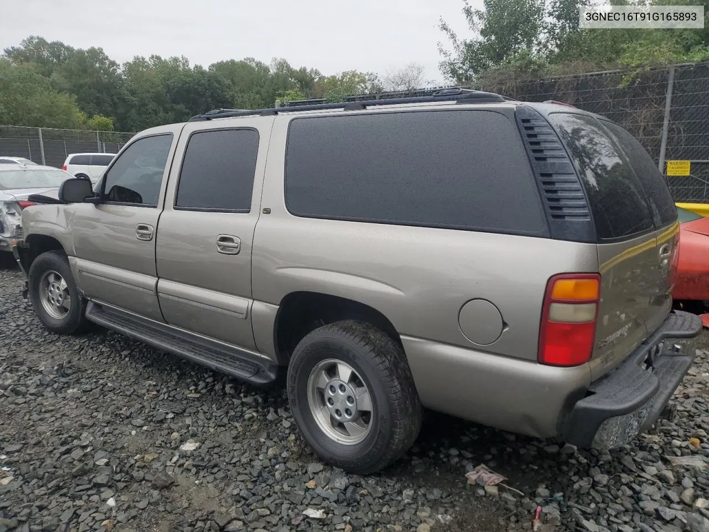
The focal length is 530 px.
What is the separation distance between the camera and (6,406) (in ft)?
11.8

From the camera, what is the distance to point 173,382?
3945 millimetres

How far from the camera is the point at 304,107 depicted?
3.23 m

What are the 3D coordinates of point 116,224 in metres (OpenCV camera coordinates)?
(-1.79, -0.32, 3.97)

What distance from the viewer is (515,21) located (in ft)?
46.4

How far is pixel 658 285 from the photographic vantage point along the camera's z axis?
2.71 meters

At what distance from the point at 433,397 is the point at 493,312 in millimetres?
538

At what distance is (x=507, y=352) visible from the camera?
2.19 meters

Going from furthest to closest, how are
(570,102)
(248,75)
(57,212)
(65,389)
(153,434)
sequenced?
(248,75) → (570,102) → (57,212) → (65,389) → (153,434)

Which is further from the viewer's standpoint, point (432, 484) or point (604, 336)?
point (432, 484)

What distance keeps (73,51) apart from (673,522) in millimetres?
71981

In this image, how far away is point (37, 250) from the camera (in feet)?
16.5

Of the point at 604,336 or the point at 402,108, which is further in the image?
the point at 402,108

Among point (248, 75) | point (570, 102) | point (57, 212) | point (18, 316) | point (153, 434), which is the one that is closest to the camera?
point (153, 434)

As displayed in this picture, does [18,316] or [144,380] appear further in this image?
[18,316]

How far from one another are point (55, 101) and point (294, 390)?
1685 inches

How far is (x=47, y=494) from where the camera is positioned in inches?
105

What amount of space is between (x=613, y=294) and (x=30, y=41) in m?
79.0

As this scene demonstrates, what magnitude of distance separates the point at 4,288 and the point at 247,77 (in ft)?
244

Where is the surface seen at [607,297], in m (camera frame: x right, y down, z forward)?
(1.05, 0.13, 2.19)

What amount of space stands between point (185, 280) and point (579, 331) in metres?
2.45

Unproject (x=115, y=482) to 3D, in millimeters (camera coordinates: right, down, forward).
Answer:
(-1249, 1131, 2756)

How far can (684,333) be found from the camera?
2.82 meters
